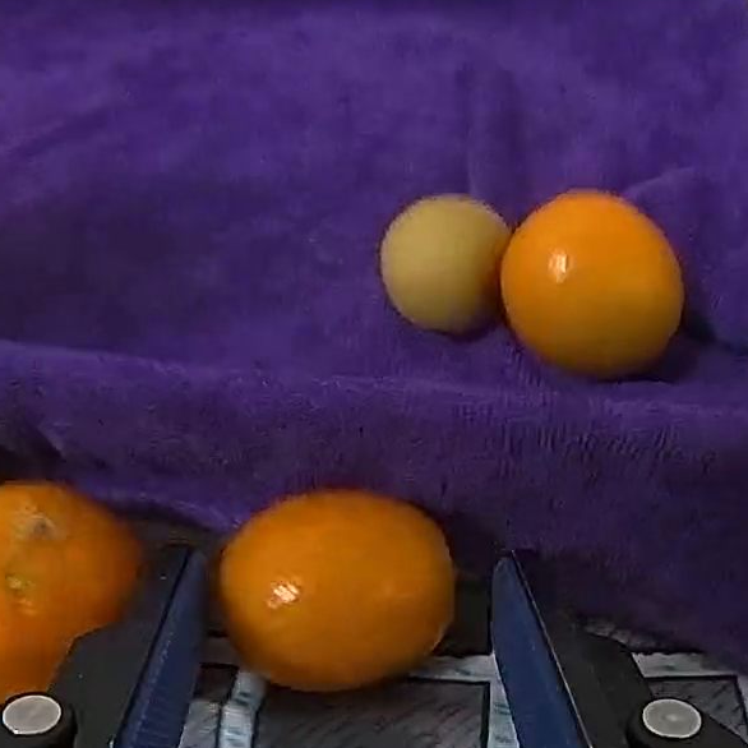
Should the purple towel at (203, 114) go down or up in the frame in order to reach the orange at (337, 587)?
Answer: Down.
On screen, must the yellow fruit at (443, 261) move down or up to reach the purple towel at (203, 114)?
Answer: Up.
Someone wants to drag the purple towel at (203, 114) to the yellow fruit at (443, 261). Do they drag it right or left in the picture?
Answer: Right.
